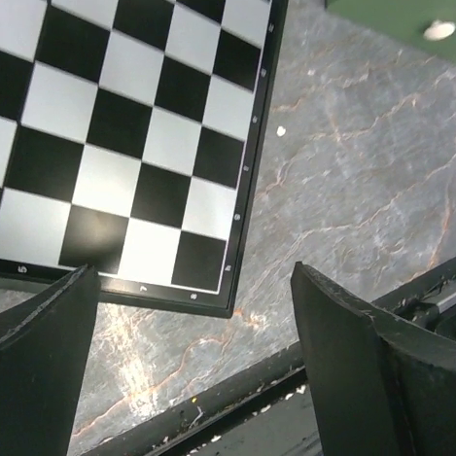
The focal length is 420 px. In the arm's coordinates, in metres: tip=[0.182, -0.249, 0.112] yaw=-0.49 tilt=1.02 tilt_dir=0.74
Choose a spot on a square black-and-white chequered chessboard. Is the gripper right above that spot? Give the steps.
Square black-and-white chequered chessboard: pixel (37, 150)
Spot straight below the gripper: (119, 266)
Error right in the image: about -0.043 m
Error up in the image: about 0.057 m
Image right, in the arm's axes = (cos(yaw), sin(yaw)) = (cos(-0.49), sin(-0.49)) = (0.882, -0.471)
Image up, in the arm's axes = (-sin(yaw), cos(yaw)) = (0.471, 0.882)
Move = error right * image right + error up * image up = -0.043 * (0.882, -0.471) + 0.057 * (0.471, 0.882) = (-0.011, 0.071) m
Goal = tip + move = (0.182, -0.249) + (-0.011, 0.071) = (0.171, -0.178) m
Distance to move = sqrt((-0.011)^2 + 0.071^2) = 0.072 m
Lined up (within 0.02 m)? 0.072 >= 0.02, so no
